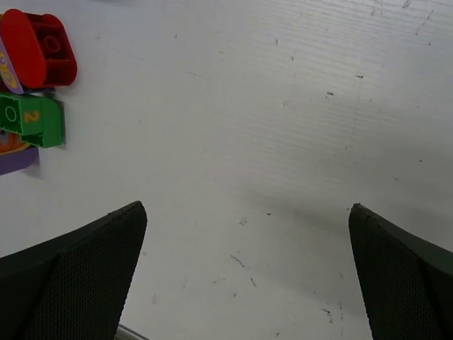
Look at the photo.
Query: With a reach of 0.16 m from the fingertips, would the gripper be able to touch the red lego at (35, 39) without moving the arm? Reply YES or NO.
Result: NO.
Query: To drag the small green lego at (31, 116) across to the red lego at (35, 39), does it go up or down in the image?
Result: Up.
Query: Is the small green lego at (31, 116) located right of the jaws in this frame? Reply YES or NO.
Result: NO.
